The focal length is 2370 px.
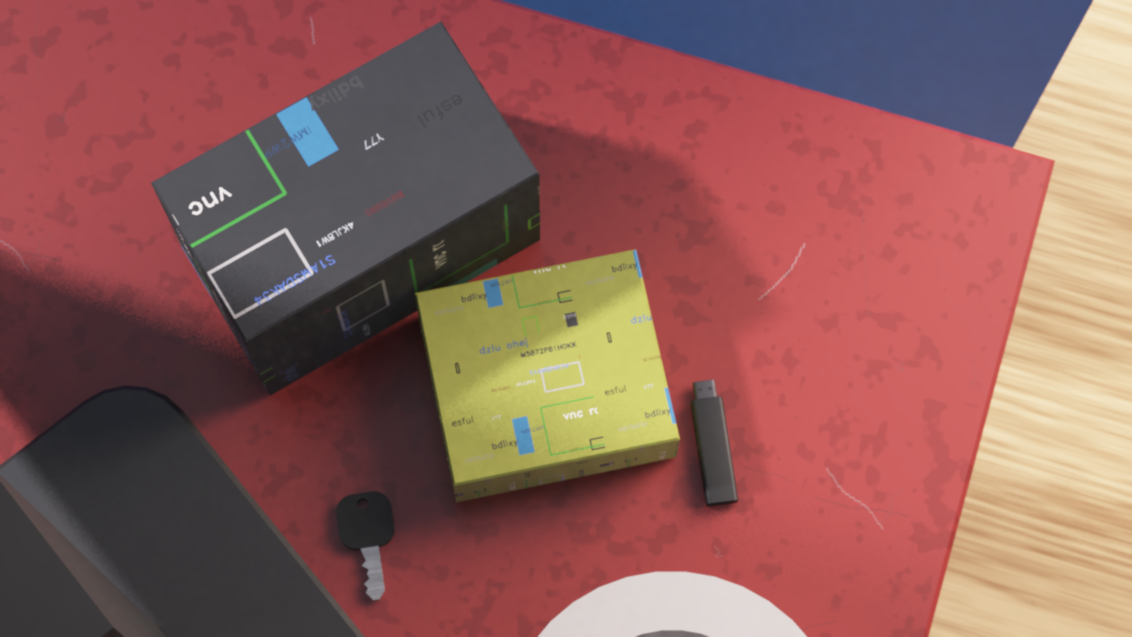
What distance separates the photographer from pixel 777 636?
0.80 metres

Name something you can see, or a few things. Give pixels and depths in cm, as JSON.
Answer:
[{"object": "box", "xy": [546, 375], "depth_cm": 84.5}, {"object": "plug", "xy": [713, 445], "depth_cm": 86.2}]

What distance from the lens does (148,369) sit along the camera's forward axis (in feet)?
2.87

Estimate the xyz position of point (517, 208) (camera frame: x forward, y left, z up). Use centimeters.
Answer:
(83.9, 1.7, 3.9)

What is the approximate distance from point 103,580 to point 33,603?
0.451 feet

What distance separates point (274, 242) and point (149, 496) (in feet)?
0.36

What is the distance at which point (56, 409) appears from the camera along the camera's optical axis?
0.87 meters

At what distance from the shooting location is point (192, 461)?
2.806 feet

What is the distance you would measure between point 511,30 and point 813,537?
227 mm

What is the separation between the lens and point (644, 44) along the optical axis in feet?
3.00

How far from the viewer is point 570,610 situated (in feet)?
2.63

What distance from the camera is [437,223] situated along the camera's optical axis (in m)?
0.81

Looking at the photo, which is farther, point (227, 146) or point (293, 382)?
point (293, 382)

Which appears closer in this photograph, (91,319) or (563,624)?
(563,624)

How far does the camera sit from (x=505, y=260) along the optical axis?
34.95 inches

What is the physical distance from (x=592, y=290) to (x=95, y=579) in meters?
0.25

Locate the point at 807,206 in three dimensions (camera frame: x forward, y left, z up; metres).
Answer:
(0.895, -0.091, 0.042)

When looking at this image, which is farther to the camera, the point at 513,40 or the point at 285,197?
the point at 513,40
